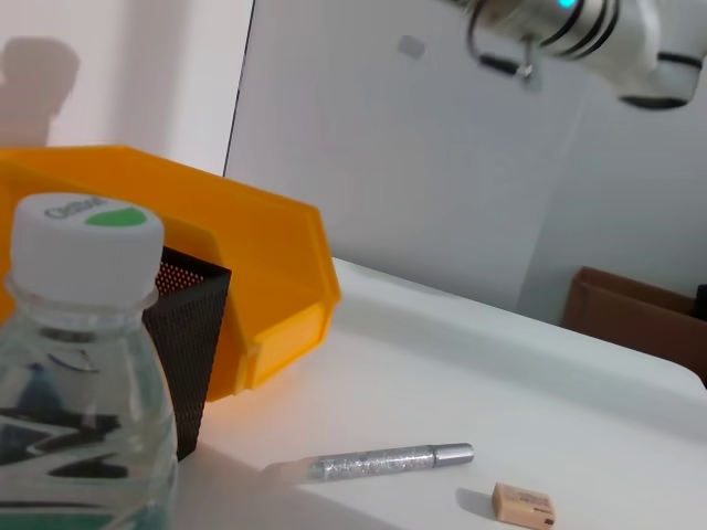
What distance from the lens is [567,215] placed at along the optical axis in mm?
2425

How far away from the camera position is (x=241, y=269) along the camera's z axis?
0.507 m

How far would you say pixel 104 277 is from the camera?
14.4 centimetres

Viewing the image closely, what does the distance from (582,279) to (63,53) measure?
2183mm

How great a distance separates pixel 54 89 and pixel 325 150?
1.145 ft

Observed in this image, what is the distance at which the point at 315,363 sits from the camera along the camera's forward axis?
520 mm

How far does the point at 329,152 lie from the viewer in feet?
2.669

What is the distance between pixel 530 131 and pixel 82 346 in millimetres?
688

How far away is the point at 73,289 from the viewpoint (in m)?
0.143

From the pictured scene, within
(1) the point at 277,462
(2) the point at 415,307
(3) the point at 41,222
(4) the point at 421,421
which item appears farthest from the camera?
(2) the point at 415,307

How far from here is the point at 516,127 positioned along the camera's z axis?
2.503 ft

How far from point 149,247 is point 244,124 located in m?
0.703

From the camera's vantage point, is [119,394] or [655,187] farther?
[655,187]

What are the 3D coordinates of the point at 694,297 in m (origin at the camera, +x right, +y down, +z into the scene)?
(1.235, 0.104, 2.414)

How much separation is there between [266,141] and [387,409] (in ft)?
1.478

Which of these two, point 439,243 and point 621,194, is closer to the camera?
point 439,243

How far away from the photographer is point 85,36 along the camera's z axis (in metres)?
0.543

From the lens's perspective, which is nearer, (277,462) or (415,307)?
(277,462)

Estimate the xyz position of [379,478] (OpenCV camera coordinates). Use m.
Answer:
(0.019, 0.123, 0.396)

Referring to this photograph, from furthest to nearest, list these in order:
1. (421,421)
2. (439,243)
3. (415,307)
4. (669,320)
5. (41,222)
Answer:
(669,320) > (439,243) > (415,307) > (421,421) > (41,222)

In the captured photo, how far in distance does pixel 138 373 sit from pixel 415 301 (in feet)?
1.866

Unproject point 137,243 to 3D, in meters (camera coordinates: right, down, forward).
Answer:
(-0.045, -0.005, 0.146)

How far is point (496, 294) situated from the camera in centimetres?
81.2
